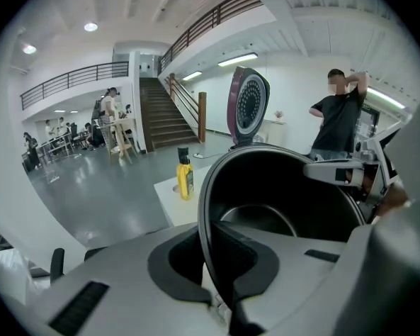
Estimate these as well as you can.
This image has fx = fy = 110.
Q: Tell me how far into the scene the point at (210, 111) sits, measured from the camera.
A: 3.8 meters
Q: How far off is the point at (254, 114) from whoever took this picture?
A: 0.4 meters
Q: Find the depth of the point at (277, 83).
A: 2.0 meters
